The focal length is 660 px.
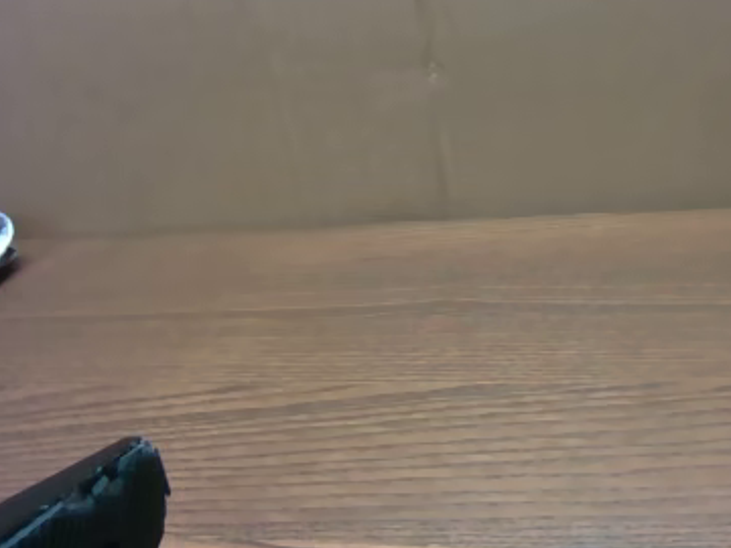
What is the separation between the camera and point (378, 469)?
0.37 m

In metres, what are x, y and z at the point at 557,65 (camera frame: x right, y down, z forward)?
(0.172, -0.187, 0.564)

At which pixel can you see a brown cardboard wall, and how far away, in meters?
(478, 37), 0.570 meters

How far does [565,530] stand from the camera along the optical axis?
305 mm

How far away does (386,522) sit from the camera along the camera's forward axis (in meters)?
0.33

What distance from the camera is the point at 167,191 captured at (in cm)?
71.4

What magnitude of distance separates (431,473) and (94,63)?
52.2 cm

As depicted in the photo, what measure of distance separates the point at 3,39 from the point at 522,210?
523 mm

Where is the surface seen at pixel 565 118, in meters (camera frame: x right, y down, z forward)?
(0.185, -0.144, 0.584)

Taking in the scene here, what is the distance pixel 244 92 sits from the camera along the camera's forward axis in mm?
641

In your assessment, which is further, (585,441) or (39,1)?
(39,1)

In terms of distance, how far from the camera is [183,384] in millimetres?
478

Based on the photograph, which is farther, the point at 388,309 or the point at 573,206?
the point at 573,206

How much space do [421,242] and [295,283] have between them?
0.12m

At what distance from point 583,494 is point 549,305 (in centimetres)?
18.3

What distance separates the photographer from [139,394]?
475 mm

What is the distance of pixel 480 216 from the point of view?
64.5cm

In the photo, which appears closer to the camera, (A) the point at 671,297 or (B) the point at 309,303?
(A) the point at 671,297
